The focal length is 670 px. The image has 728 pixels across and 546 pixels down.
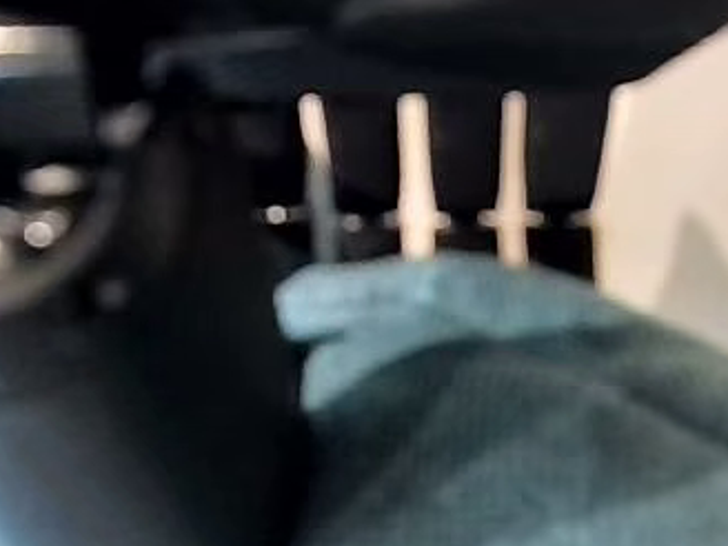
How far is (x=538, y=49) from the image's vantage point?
0.204 feet

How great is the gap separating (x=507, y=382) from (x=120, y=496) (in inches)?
1.80

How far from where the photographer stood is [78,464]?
0.07 meters

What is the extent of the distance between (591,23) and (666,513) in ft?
0.18

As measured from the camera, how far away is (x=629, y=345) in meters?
0.09

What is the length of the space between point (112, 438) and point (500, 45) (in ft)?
0.17

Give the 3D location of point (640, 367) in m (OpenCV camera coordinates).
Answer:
(0.037, 0.013, 0.086)

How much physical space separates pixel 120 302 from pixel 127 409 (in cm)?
1.1

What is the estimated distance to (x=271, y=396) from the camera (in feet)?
0.27

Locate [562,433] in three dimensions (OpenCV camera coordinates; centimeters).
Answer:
(2.5, 2.0, 8.2)

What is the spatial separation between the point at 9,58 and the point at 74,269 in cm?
1.7

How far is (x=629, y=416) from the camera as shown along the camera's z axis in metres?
0.08

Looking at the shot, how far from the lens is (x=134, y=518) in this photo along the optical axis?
7.1cm

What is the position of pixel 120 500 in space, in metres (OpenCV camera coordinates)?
(-0.023, 0.022, 0.069)

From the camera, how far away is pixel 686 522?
0.07 metres

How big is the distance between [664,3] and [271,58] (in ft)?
0.12

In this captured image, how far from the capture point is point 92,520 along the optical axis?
70 millimetres

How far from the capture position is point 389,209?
13.6 cm
